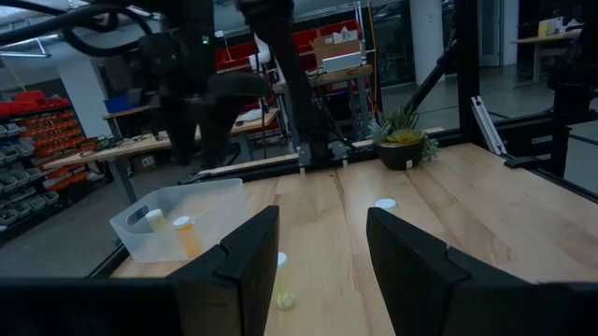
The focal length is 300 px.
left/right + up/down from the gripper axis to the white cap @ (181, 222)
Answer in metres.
left: 0.196 metres / down: 0.178 metres
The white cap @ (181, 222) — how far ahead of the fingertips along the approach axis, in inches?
approx. 12.3 inches
